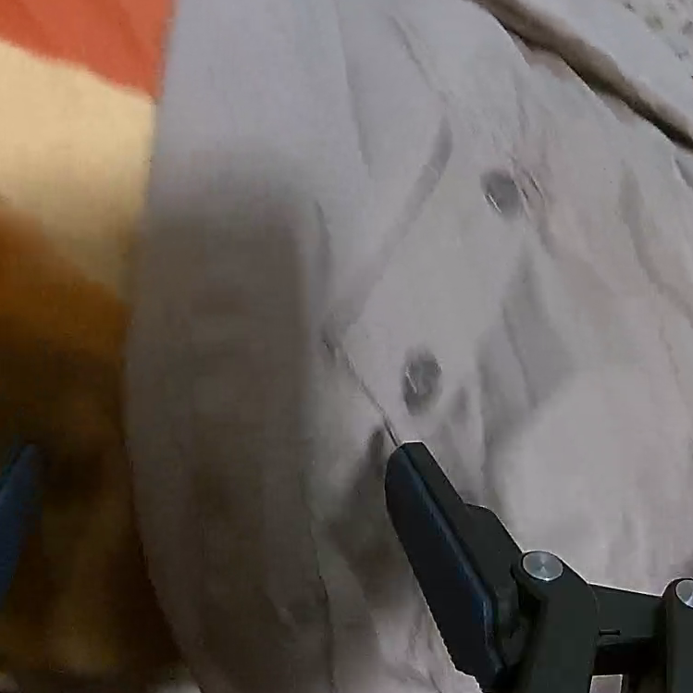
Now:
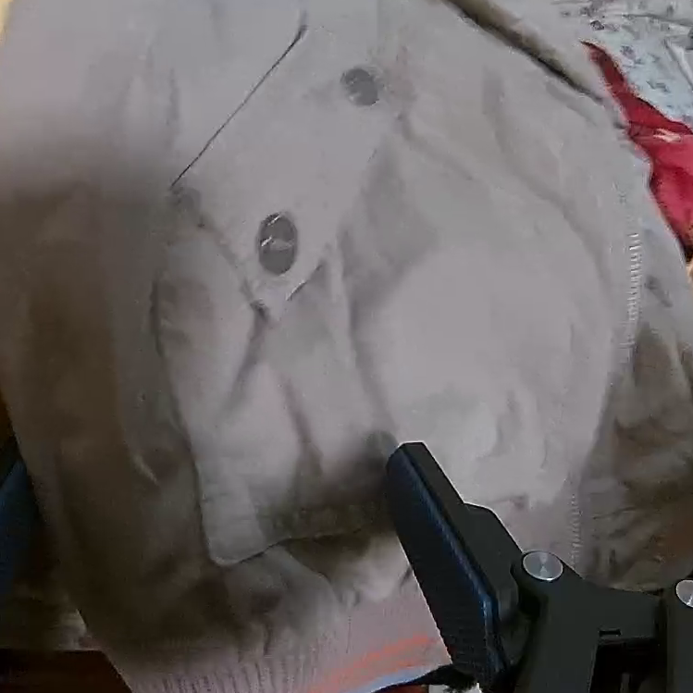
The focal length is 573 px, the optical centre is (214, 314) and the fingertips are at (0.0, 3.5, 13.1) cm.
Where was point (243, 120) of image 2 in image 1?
[390, 245]
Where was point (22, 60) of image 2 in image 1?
[172, 197]
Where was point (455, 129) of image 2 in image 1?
[592, 232]
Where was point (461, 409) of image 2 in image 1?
[578, 534]
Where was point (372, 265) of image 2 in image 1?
[508, 394]
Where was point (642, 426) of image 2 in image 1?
out of view
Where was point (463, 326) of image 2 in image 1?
[589, 452]
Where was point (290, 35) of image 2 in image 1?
[433, 141]
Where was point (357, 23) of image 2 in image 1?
[497, 121]
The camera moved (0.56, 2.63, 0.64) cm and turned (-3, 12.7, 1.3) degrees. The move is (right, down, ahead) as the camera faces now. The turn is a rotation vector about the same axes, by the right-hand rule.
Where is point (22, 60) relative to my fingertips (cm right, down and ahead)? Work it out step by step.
Same point in image 1: (172, 197)
Lens distortion: too large to triangulate
Depth ≈ 12.4 cm
Right of the camera ≈ -4.7 cm
Down from the camera ≈ -6.2 cm
Offset = (right, down, depth) - fingertips = (-4.7, -6.2, 12.4) - (0.0, 3.5, 13.1) = (-4.7, -9.7, -0.7) cm
If I closed now, would that point be between the fingertips? no
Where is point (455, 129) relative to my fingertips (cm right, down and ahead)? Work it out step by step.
Same point in image 1: (592, 232)
Lens distortion: too large to triangulate
Depth ≈ 18.4 cm
Right of the camera ≈ 8.6 cm
Down from the camera ≈ -6.6 cm
Offset = (right, down, depth) - fingertips = (8.6, -6.6, 18.4) - (0.0, 3.5, 13.1) = (8.6, -10.1, 5.3) cm
If I closed now, would that point be between the fingertips? no
